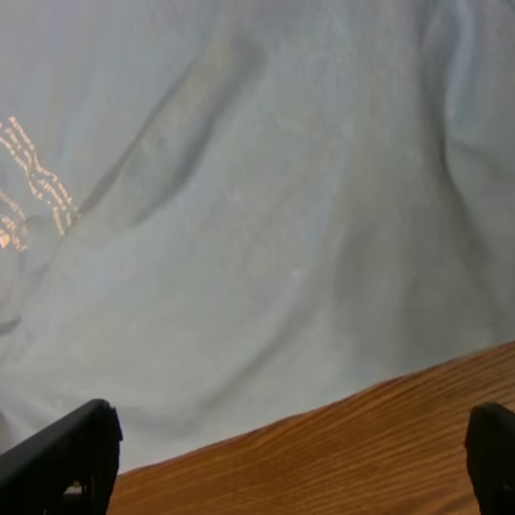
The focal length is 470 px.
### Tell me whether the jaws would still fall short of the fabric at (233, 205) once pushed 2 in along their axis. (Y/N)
Y

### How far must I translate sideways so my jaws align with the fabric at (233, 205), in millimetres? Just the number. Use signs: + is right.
-25

